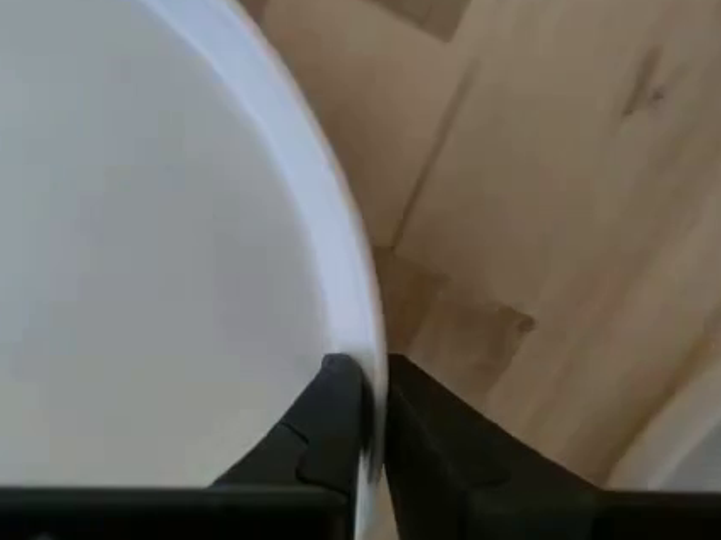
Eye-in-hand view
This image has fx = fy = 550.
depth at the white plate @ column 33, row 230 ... 10.4cm
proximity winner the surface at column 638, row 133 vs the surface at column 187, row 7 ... the surface at column 187, row 7
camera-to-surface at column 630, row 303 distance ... 12.5cm
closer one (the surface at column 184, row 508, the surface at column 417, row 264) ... the surface at column 184, row 508
